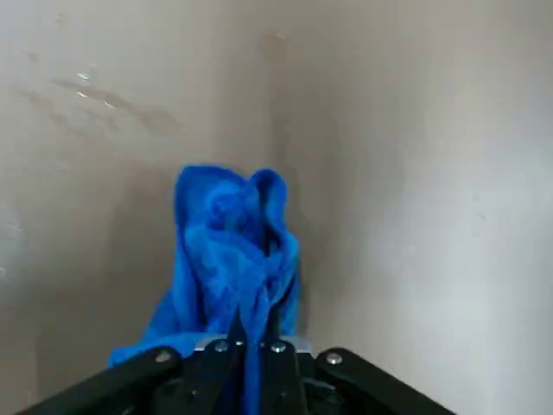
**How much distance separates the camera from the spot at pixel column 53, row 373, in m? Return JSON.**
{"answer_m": 0.164}

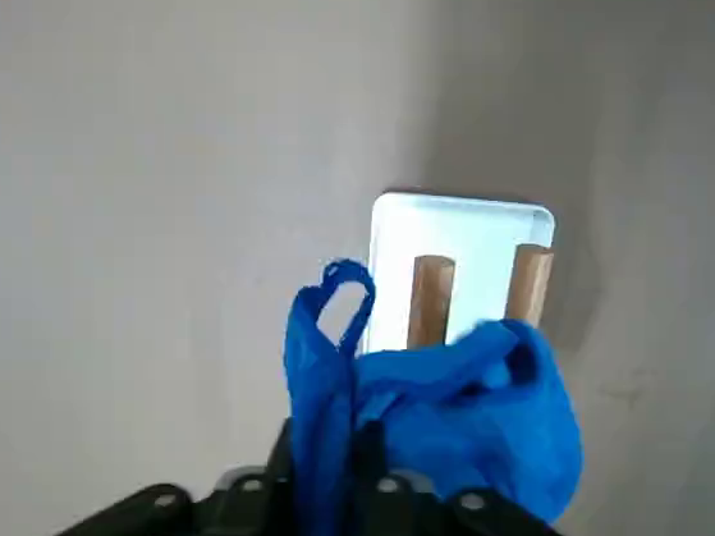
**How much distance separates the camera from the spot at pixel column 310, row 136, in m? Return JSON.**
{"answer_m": 0.297}

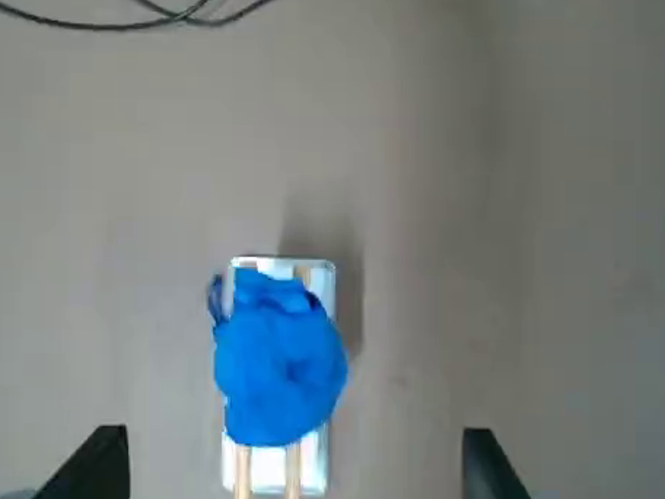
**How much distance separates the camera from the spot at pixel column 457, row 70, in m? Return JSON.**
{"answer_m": 0.627}

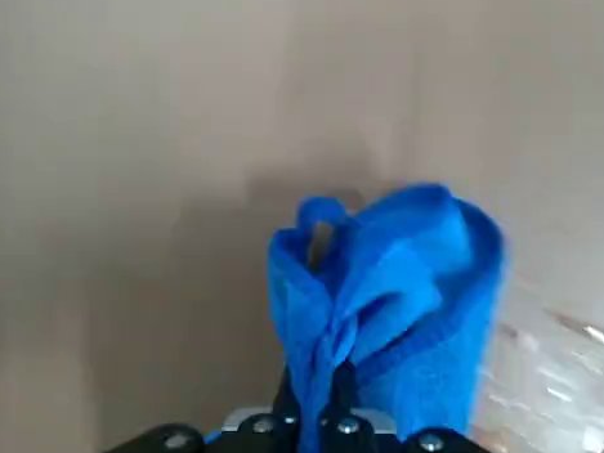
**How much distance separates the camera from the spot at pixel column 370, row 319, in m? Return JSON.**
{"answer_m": 0.146}

